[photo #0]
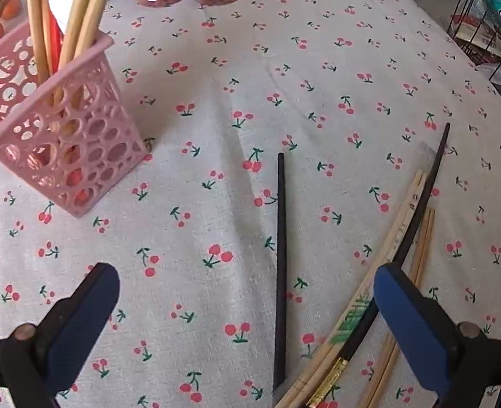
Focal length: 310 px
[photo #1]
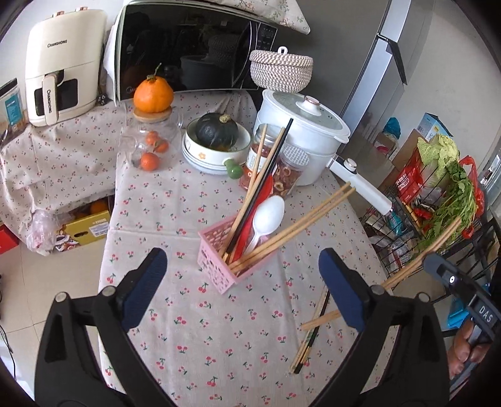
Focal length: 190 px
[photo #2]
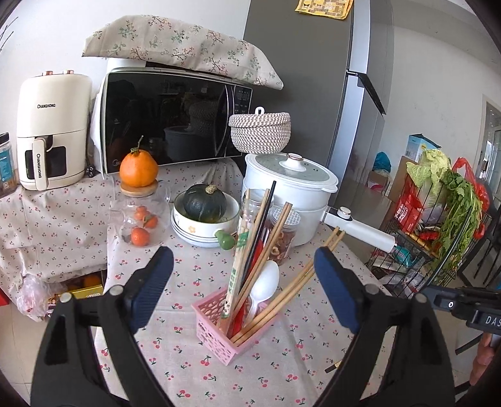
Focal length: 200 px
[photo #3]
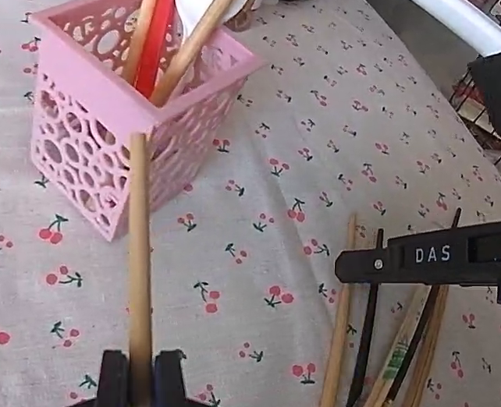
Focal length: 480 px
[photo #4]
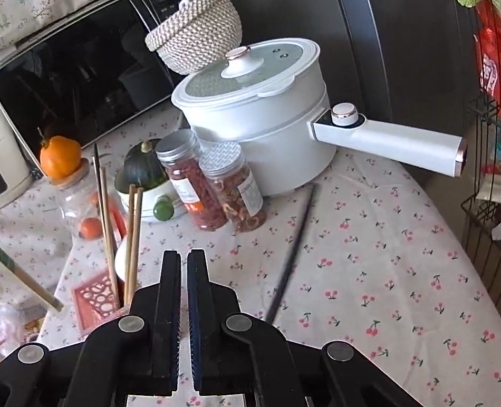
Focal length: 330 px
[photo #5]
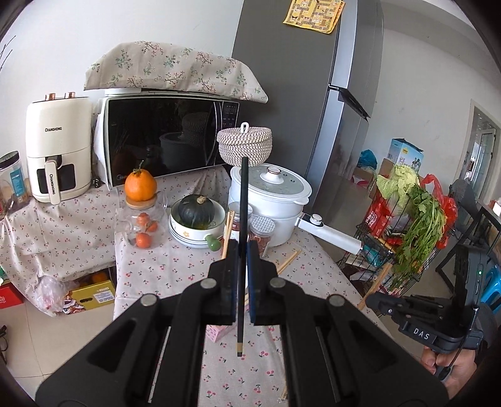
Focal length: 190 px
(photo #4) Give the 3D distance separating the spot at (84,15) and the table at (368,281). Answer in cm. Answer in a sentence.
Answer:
A string stretched from the spot at (84,15) to the table at (368,281) would measure 63.9 centimeters.
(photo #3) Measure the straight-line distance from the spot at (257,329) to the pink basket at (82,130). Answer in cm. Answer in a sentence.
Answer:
Measured in 3D, the distance from the spot at (257,329) to the pink basket at (82,130) is 13.2 centimeters.
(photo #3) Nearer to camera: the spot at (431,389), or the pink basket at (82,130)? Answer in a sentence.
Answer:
Between the spot at (431,389) and the pink basket at (82,130), the one more in the foreground is the pink basket at (82,130).
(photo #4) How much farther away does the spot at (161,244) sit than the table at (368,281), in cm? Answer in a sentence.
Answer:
The camera's distance to the spot at (161,244) is greater than its distance to the table at (368,281) by 14.8 centimeters.
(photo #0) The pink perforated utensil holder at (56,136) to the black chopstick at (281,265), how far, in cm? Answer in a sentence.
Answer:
The pink perforated utensil holder at (56,136) and the black chopstick at (281,265) are 13.4 centimeters apart.
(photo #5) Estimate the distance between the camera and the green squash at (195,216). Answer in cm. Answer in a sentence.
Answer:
The range from the camera to the green squash at (195,216) is 47.2 centimeters.
